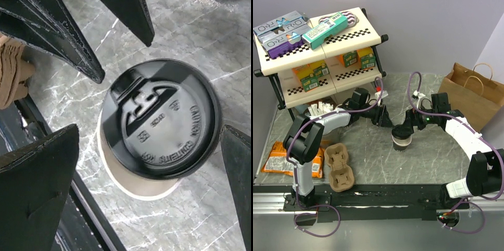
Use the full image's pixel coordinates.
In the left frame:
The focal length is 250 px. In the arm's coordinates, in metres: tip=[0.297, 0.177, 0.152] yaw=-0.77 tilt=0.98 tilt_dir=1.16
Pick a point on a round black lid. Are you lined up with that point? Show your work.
Round black lid: at (163, 117)
Going straight down, the gripper lands at: (164, 127)
Offset right in the image ≈ -0.001 m
Offset up in the image ≈ 0.006 m
Image right, in the arm's axes = (cos(yaw), sin(yaw)) = (cos(-0.77), sin(-0.77)) = (0.718, -0.696)
Image up, in the arm's axes = (-sin(yaw), cos(yaw)) = (0.696, 0.718)
Move = offset right × image right + offset up × image up = -0.001 × (0.718, -0.696) + 0.006 × (0.696, 0.718) = (0.003, 0.005) m
Goal = tip + move = (0.297, 0.177) + (0.003, 0.005) = (0.300, 0.182) m
Length of the move = √(0.003² + 0.005²) = 0.006 m
Lined up (within 0.02 m)? 0.006 < 0.02, so yes
